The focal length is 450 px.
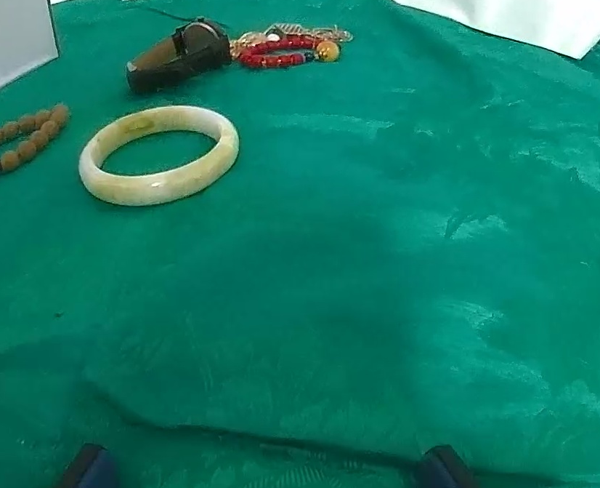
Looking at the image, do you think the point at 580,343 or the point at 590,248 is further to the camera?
the point at 590,248

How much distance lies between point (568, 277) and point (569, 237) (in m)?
0.029

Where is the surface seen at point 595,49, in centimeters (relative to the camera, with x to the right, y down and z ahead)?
(42.6, -30.3, 49.6)

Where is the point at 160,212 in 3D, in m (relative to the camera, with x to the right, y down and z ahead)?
(-0.057, -0.014, 0.177)

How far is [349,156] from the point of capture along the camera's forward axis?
211mm

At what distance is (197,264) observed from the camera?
0.509 feet

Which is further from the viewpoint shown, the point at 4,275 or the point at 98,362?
the point at 4,275

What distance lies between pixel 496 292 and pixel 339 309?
0.062m

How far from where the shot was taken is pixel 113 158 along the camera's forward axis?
0.211 metres

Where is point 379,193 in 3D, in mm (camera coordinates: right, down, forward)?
(35, -22, 191)

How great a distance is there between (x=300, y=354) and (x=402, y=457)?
1.70 inches

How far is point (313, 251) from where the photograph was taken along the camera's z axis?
0.163 m

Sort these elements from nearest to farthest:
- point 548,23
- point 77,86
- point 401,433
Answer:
point 401,433 → point 77,86 → point 548,23

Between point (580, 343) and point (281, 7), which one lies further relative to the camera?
point (281, 7)

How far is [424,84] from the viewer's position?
0.945 feet

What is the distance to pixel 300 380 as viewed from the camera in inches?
4.87

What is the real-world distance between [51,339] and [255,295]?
71 mm

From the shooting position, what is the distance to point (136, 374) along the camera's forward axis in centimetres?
12.1

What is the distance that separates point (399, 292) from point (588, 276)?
0.303 ft

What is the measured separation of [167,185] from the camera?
180 mm

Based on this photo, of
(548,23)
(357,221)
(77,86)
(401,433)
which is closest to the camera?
(401,433)

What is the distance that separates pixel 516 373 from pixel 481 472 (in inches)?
1.47

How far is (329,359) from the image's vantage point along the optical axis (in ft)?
0.425
